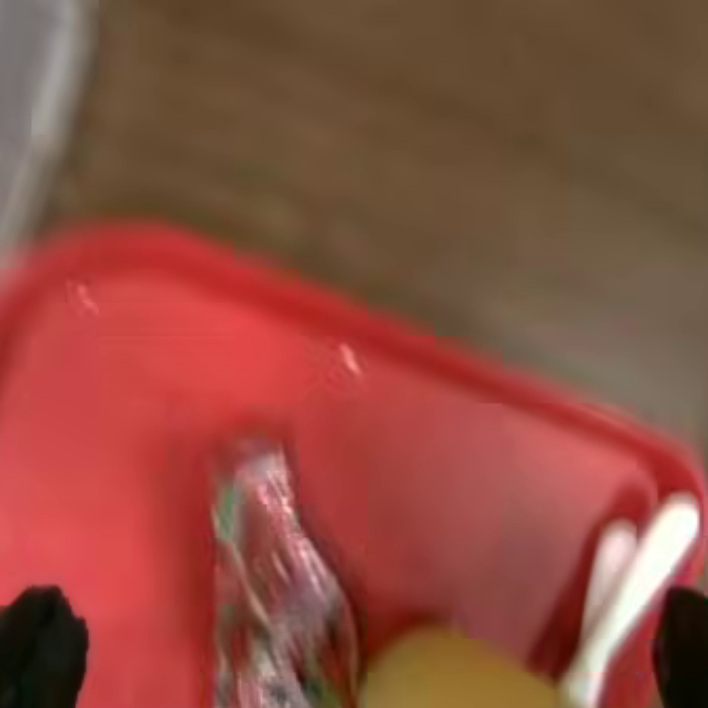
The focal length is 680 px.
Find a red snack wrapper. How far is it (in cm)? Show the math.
Position in the image: (274, 589)
Endpoints: (216, 598), (348, 597)
Size in pixels = √((348 - 216)² + (598 - 597)²) = 132 px
Real size ≈ 4.8 cm
Depth = focal length · real size / size in pixels = 680 · 4.8 / 132 = 24.7 cm
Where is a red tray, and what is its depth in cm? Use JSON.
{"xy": [118, 423], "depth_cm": 21.1}
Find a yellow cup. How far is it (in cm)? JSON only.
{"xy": [473, 694], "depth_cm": 21.5}
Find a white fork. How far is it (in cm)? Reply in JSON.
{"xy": [631, 589], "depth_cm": 28.2}
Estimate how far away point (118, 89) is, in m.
0.200
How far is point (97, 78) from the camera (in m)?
0.197
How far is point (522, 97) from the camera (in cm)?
25.2
